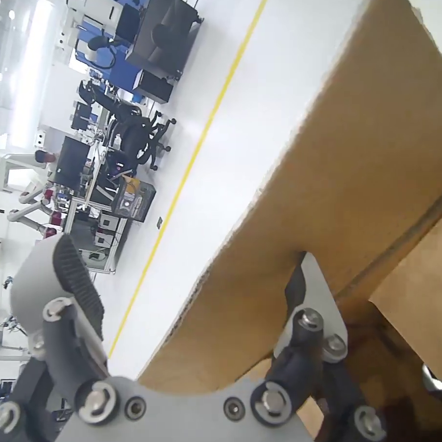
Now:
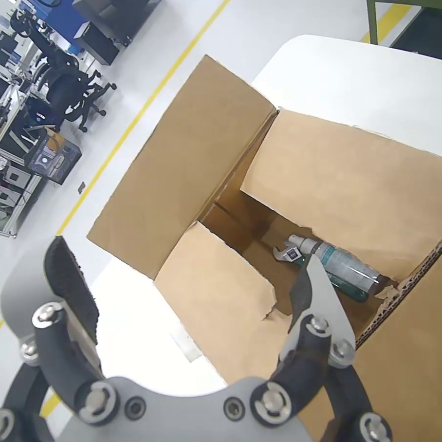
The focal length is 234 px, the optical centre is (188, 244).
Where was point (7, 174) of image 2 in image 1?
[101, 222]
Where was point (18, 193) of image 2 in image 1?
[111, 235]
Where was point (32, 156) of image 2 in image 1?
[117, 203]
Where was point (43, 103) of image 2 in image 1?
[119, 153]
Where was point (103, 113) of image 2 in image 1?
[168, 148]
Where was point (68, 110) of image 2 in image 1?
[139, 154]
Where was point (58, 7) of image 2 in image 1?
[115, 66]
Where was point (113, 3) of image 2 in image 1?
[158, 45]
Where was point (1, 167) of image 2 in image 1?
[96, 216]
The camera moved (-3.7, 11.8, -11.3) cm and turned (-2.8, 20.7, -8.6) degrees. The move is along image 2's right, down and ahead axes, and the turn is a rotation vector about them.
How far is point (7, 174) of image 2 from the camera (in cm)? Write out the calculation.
Match in image 1: (101, 222)
Lens distortion: too large to triangulate
Depth by eye ≈ 281.8 cm
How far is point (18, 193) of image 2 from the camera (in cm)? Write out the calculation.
Match in image 1: (111, 235)
Lens distortion: too large to triangulate
Depth by eye ≈ 295.6 cm
